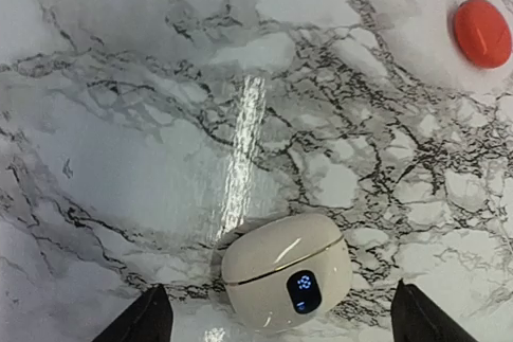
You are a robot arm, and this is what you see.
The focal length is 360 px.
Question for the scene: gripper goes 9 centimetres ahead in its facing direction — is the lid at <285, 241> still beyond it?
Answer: nope
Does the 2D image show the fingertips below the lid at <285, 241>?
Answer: Yep.
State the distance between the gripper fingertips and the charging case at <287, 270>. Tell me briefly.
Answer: The distance from the fingertips to the charging case at <287, 270> is 0.037 metres.
